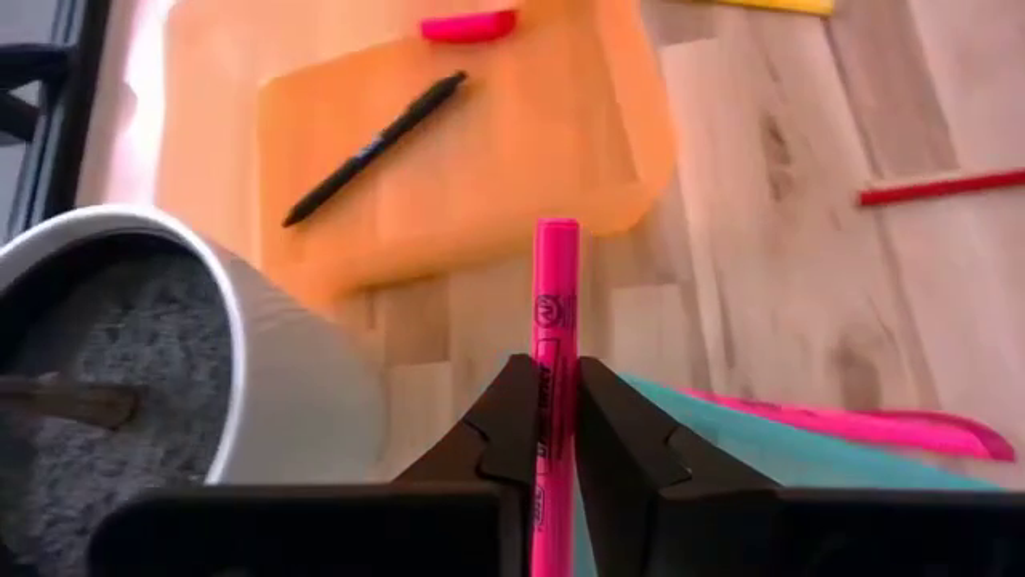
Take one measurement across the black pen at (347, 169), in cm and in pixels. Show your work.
True size ~ 14.4 cm
Edges: (282, 224), (464, 72)
Apparent size = sqrt((464 - 282)**2 + (224 - 72)**2) = 237 px
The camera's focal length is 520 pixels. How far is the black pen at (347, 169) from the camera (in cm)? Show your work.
Depth = focal length * true size / apparent size = 520 * 14.4 / 237 = 31.6 cm
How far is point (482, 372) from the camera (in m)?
0.273
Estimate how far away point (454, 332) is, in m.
0.282
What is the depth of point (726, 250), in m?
0.262
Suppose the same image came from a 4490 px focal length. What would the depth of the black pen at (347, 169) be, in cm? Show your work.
Depth = focal length * true size / apparent size = 4490 * 14.4 / 237 = 272.8 cm
